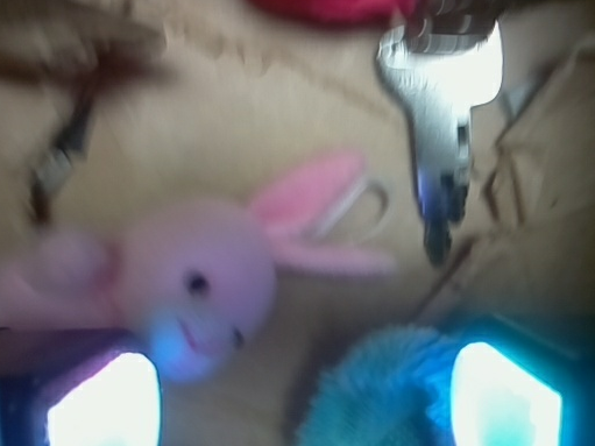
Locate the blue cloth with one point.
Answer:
(382, 417)

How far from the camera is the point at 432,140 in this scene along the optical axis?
97mm

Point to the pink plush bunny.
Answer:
[195, 270]

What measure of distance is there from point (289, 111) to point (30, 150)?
63mm

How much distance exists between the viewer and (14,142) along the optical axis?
87 mm

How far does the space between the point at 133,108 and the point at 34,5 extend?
3.0cm

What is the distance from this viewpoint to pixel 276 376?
0.106 m

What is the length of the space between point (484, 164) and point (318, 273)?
5.2 centimetres

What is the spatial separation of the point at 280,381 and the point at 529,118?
97 millimetres

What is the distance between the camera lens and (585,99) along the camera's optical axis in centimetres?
9.8

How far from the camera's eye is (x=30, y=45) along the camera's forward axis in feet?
0.210

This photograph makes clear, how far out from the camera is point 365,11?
84 mm

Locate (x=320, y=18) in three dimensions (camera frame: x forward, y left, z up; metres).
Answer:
(0.092, -0.006, 0.050)

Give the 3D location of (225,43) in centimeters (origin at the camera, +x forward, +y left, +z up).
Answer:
(9.0, 1.7, 4.3)

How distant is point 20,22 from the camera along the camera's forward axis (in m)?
0.064

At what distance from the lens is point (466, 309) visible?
10.7cm
